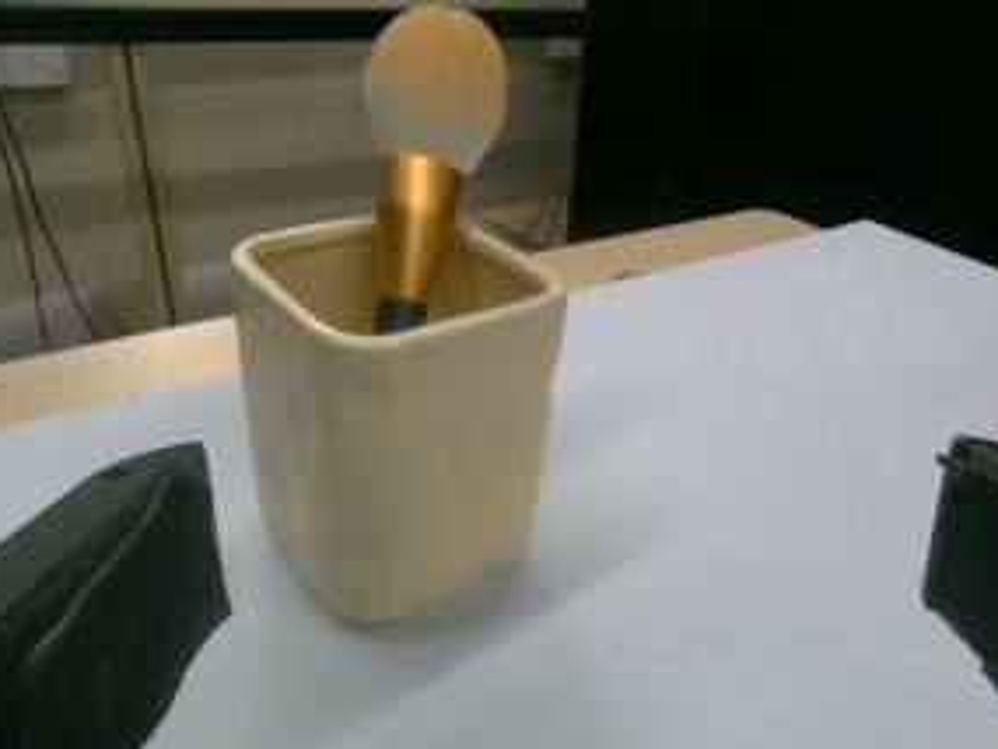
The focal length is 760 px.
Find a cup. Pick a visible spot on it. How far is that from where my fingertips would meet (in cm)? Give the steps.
Where the fingertips would meet: at (562, 469), depth ≈ 11.4 cm
Cup: at (397, 418), depth ≈ 20.0 cm
Forward = object depth - fingertip depth = 20.0 - 11.4 = 8.6 cm
Right of the fingertips ≈ -3.6 cm
Down from the fingertips ≈ -0.8 cm
Straight-line distance = √(forward² + right² + down²) = √(8.6² + (-3.6)² + (-0.8)²) = 9.4 cm
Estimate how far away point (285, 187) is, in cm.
151.1
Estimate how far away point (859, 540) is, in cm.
30.8
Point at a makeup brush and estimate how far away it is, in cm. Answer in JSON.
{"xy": [439, 68], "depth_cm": 23.2}
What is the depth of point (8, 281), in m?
1.263
